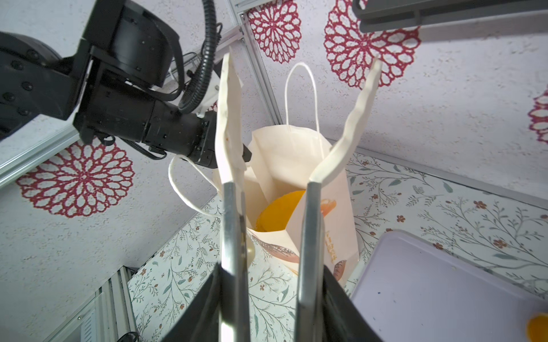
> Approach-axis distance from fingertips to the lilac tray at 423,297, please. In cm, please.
13.2 cm
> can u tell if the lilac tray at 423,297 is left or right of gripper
right
